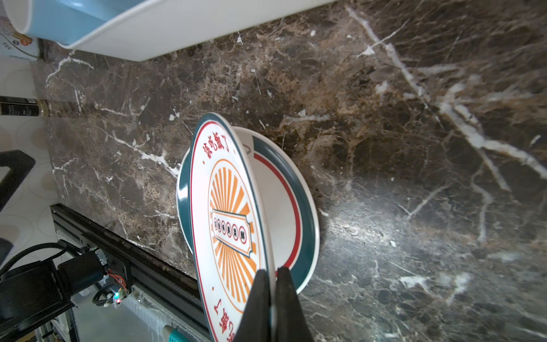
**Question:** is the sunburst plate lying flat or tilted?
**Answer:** It's tilted up on its edge in the gripper.

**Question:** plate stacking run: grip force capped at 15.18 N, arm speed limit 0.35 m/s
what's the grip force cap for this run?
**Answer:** 15.18 N

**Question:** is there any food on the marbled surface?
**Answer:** No, there's no food on it.

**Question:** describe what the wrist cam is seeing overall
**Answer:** The gripper is holding a white plate with an orange sunburst design and red characters, tilted up on its edge. Another plate with a dark rim and a red ring lies beneath it on a brown marbled surface with white veins. A white and light-blue object sits along the top, and there are cables and dark equipment at the lower left.

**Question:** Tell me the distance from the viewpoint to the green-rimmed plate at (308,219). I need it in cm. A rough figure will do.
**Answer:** About 17cm.

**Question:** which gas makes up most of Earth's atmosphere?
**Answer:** Nitrogen

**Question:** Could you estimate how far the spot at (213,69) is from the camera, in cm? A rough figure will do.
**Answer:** The spot at (213,69) sits about 21cm away.

